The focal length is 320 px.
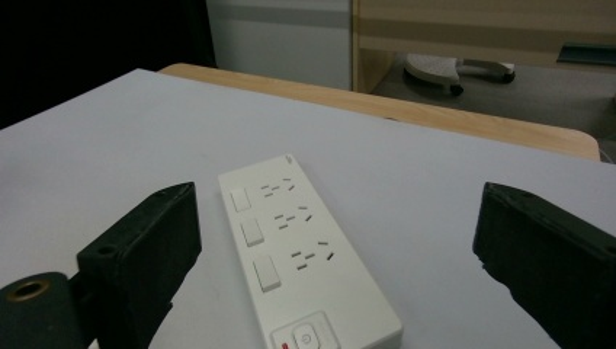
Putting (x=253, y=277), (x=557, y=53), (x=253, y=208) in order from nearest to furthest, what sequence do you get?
(x=253, y=277), (x=253, y=208), (x=557, y=53)

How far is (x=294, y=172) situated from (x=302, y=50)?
1465 millimetres

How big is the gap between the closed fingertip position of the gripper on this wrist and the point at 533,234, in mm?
59

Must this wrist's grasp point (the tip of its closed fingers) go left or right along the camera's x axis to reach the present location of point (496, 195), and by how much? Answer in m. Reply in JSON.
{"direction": "right", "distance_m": 0.042}

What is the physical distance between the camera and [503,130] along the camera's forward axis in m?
0.42

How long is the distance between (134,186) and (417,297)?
12.81 inches

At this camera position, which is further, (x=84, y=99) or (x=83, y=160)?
(x=84, y=99)

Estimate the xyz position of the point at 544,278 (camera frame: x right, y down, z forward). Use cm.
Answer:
(5.4, 2.4, 7.2)

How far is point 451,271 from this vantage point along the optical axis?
25.2 centimetres

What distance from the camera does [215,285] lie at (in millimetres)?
260

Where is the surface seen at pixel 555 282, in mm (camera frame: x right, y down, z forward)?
(55, 24, 69)

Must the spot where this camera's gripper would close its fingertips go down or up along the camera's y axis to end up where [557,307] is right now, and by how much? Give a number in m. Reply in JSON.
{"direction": "down", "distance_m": 0.023}

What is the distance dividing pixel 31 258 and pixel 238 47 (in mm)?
1744

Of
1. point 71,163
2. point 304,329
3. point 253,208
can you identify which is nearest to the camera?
point 304,329

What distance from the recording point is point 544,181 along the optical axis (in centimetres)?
31.9

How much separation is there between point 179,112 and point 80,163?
15.6 cm

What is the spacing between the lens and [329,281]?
228mm

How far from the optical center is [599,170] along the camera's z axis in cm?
32.4

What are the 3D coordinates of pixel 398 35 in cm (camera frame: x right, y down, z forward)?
(40.9, -62.0, 140.9)

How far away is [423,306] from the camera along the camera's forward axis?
0.23 m

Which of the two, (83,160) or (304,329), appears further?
(83,160)

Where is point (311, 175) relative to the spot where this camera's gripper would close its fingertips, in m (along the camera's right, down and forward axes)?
(-0.004, -0.005, 0.247)

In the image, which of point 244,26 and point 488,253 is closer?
point 488,253

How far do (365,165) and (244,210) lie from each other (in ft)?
0.49

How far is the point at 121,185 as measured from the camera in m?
0.37

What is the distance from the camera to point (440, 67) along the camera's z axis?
1784 mm

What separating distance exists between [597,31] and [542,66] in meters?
0.17
